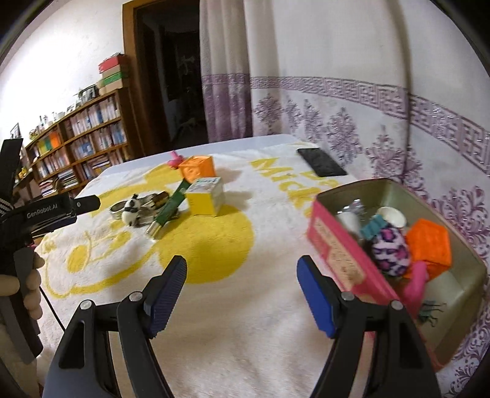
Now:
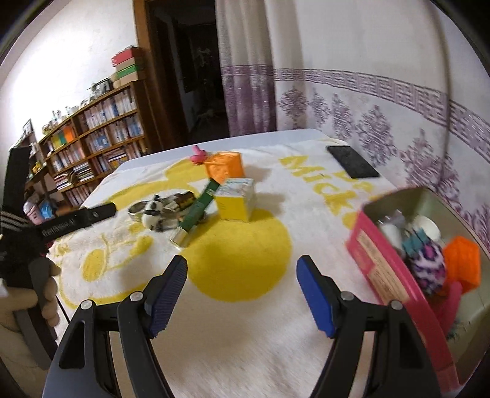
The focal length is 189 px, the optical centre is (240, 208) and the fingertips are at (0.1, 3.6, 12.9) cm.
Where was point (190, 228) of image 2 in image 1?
[164, 223]
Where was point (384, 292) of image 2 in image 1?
[342, 274]
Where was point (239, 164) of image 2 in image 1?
[211, 166]
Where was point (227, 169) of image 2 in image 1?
[199, 170]
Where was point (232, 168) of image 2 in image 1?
[204, 170]
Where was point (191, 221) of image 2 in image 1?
[164, 216]
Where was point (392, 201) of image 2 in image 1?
[352, 192]
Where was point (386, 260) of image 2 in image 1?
[342, 243]
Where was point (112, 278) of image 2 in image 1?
[94, 268]
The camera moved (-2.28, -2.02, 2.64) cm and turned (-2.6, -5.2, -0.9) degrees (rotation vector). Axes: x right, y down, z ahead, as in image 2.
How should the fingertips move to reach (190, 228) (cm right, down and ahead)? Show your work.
Same point in image 1: (164, 223)
Lens distortion: small
With the camera's turn undone = (164, 223) rotated by (2.6, 5.2, 0.9) degrees = (183, 213)
Disparity in y = 213 - 228 = -15 px
Pixels from centre = 213 - 208 = 5 px
Depth = (focal length × move down - pixels from centre × move ahead) / disparity = (189 × (-2.02) - 5 × 2.64) / (-15) = (-381.78 - 13.2) / (-15) = -394.98 / (-15) = 26.3 cm
Right of the camera ≈ -7.3 cm
Down from the camera ≈ 2.8 cm
From the fingertips = (right, down, depth) - fingertips = (-7.3, 2.8, 26.3) - (0.1, 3.6, 12.9) = (-7.4, -0.8, 13.4) cm
Between the fingers? no
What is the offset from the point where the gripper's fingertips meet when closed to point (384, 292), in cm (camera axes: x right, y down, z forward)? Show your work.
Same point in image 1: (342, 274)
Lens distortion: too large to triangulate
Depth ≈ 13.1 cm
Right of the camera ≈ 14.1 cm
Down from the camera ≈ 8.3 cm
From the fingertips = (right, down, depth) - fingertips = (14.1, 8.3, 13.1) - (0.1, 3.6, 12.9) = (14.0, 4.7, 0.2) cm
Between the fingers? no
